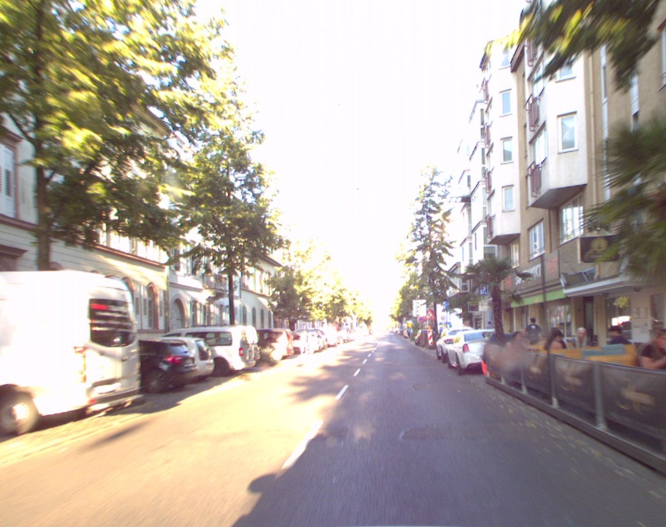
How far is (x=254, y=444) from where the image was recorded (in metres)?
7.10

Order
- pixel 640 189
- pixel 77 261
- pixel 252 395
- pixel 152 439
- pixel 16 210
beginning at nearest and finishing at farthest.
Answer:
1. pixel 640 189
2. pixel 152 439
3. pixel 252 395
4. pixel 16 210
5. pixel 77 261

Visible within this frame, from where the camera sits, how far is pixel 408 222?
135ft

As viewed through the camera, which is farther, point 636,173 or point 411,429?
point 411,429

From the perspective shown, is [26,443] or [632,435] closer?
[632,435]

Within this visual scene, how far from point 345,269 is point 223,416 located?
4411 centimetres

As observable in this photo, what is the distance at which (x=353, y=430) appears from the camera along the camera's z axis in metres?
7.94

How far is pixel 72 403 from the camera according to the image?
853 cm

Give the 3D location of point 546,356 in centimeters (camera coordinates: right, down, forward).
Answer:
(365, 155, 854)

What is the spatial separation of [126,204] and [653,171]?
1145 cm

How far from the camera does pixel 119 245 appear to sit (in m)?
25.3

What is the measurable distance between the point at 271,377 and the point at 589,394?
43.6ft

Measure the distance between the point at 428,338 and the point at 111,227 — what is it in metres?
25.7

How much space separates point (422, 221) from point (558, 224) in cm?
1709

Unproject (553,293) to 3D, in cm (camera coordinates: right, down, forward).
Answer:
(875, 118, 2002)

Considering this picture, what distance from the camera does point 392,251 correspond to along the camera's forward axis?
41.8m

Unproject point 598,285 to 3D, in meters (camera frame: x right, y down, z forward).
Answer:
(8.00, 0.65, 15.17)

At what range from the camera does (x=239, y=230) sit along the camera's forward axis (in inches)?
1098

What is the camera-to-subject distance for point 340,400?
453 inches

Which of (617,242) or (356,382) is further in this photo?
(356,382)

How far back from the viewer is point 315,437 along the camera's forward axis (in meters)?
7.53

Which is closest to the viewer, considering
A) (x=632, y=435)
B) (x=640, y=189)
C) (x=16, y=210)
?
(x=640, y=189)

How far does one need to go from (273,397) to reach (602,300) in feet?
41.0
